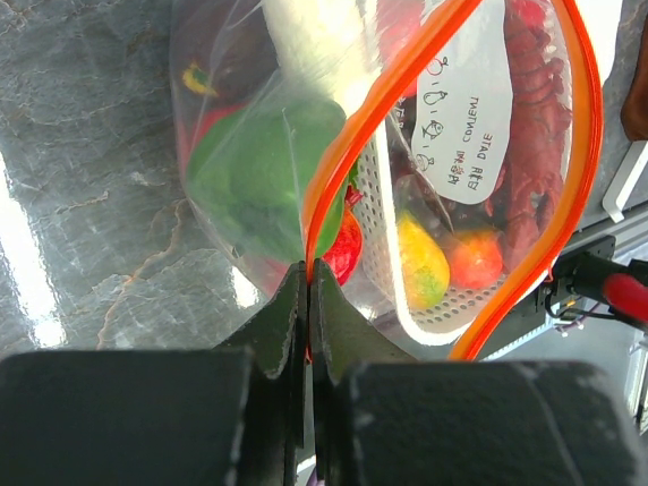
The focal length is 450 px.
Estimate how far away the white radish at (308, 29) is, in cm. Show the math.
Real size ≈ 4.9 cm
Endpoints: (273, 41), (359, 13)
Size in the image = √((359 - 273)² + (41 - 13)²) = 90 px
Depth = focal length × real size / size in the image = 450 × 4.9 / 90 = 24.5 cm
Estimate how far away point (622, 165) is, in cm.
68.0
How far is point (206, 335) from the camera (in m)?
0.378
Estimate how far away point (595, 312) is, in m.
0.716
